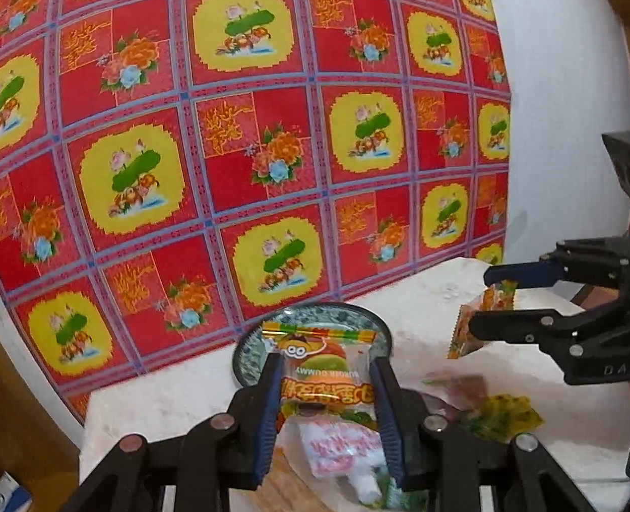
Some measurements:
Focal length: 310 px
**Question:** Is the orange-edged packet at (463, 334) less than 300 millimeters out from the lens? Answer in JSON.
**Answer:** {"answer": true}

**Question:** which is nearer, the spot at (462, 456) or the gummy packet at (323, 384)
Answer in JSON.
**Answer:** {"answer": "spot at (462, 456)"}

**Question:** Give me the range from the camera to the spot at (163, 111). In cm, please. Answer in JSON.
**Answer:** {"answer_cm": 26.8}

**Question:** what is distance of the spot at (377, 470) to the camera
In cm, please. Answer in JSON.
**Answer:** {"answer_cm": 17.5}

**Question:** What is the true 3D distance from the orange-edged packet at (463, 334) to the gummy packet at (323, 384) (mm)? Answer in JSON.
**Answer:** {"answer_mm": 119}

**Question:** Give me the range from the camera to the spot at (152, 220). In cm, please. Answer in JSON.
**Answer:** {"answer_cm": 30.1}

